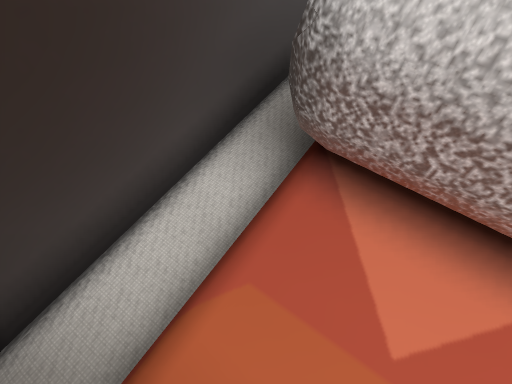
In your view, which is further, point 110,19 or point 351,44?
point 110,19

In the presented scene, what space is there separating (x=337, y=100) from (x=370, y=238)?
10.6 centimetres

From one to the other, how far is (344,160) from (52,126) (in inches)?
9.10

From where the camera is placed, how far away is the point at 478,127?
14.6cm

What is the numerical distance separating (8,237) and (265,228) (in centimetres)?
19.2

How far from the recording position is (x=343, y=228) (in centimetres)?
22.4

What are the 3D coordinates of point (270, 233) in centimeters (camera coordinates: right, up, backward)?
(1.1, -3.2, -22.2)

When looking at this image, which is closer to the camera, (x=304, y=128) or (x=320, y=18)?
(x=320, y=18)

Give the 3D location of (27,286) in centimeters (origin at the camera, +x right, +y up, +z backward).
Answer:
(-19.9, -8.2, -25.1)

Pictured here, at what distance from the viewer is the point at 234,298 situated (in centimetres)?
19.5

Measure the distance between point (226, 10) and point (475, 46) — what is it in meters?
0.234

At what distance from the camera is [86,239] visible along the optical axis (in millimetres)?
282

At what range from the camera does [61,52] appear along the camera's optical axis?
0.607 feet

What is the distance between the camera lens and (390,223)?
226mm

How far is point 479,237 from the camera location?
0.220 meters

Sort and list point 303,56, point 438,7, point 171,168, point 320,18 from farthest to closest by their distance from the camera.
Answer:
1. point 171,168
2. point 303,56
3. point 320,18
4. point 438,7

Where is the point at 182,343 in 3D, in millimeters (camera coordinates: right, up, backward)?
(-46, -95, -182)

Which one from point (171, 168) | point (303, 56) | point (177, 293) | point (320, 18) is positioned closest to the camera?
point (320, 18)

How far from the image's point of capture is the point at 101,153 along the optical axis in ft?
0.815

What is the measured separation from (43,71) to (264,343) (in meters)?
0.220

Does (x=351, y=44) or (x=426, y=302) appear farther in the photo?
(x=426, y=302)

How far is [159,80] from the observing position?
262 mm

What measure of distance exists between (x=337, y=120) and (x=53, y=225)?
24.2 centimetres
